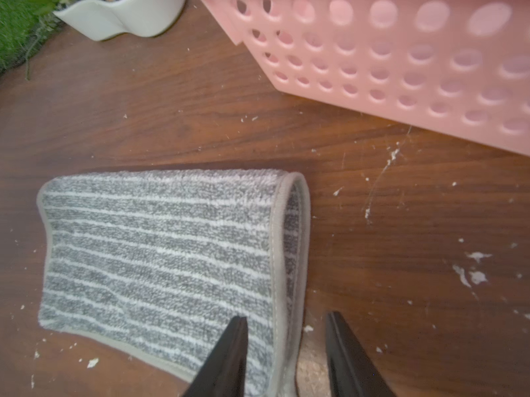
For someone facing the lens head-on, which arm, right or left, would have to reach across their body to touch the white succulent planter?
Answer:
left
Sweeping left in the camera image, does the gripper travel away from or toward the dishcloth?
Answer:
toward
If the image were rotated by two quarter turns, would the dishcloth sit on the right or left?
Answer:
right
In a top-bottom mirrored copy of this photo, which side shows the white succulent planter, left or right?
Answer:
left
